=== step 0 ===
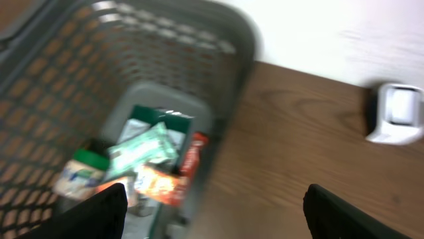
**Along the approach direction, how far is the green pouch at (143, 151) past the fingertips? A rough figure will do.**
29 cm

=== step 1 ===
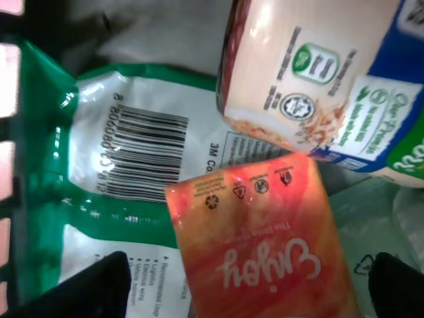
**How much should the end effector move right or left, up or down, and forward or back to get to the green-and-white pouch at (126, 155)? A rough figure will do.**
left 5 cm / up 2 cm / forward 3 cm

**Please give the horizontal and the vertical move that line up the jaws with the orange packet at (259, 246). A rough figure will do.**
right 0 cm / up 1 cm

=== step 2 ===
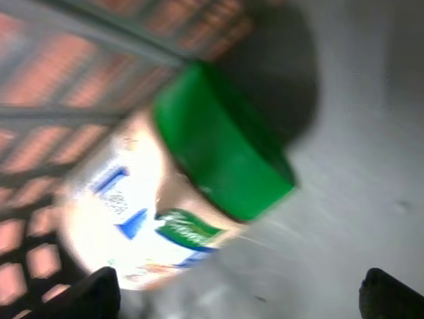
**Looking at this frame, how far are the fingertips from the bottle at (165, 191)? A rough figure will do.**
4 cm

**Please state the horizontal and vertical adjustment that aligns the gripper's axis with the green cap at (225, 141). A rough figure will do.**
left 0 cm / up 3 cm

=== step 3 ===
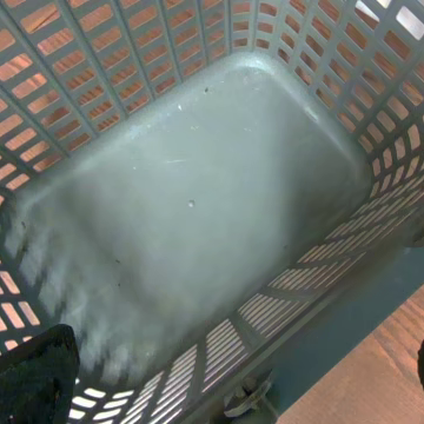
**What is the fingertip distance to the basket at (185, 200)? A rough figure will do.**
32 cm

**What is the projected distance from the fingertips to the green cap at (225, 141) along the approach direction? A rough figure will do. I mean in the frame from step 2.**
3 cm

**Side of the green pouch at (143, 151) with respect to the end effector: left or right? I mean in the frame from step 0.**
left

